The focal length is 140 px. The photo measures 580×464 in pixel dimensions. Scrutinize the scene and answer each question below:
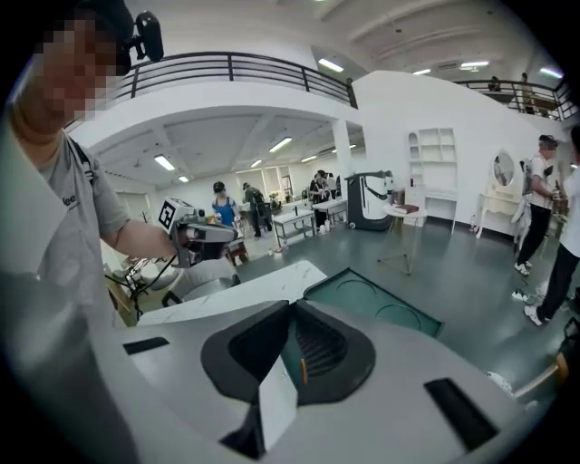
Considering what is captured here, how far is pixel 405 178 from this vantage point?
7.316 feet

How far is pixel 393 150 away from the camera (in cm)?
222.1

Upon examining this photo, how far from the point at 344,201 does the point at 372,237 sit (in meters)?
1.12

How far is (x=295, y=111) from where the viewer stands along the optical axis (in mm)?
1839

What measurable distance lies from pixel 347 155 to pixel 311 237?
1.89 m

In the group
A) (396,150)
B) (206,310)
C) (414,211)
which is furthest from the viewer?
(396,150)

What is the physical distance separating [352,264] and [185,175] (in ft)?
19.54

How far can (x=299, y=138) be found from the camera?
12.059 ft

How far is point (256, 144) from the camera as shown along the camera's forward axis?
3.56m

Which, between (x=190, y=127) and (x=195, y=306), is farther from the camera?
(x=190, y=127)

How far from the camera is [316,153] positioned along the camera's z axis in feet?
17.51

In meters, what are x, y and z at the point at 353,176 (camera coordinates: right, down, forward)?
(1.083, -0.998, 2.152)

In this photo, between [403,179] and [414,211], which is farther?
[403,179]

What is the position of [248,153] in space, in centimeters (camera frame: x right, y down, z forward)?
(-144.7, -272.9, 416.0)

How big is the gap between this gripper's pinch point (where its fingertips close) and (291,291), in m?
0.30

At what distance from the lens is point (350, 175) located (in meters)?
2.62

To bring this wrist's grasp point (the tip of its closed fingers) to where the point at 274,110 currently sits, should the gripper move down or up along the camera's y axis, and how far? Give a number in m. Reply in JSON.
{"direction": "up", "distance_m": 2.003}

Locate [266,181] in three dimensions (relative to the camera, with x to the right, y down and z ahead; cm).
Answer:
(-105.8, -225.7, 566.5)

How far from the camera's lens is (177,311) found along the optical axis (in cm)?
33.9

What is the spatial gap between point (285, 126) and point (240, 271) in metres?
3.30

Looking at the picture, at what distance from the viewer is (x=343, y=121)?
229.3 centimetres

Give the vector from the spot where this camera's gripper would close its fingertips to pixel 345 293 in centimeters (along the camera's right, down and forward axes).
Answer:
(11.5, 6.5, 14.4)

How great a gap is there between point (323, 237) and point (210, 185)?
5.55 meters

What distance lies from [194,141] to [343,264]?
12.208 ft

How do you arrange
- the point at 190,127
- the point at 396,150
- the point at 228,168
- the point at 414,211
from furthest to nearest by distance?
the point at 228,168 → the point at 396,150 → the point at 190,127 → the point at 414,211

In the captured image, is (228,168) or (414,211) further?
(228,168)

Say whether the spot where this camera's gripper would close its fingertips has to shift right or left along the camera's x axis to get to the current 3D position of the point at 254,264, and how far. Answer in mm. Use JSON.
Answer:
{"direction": "left", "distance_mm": 559}
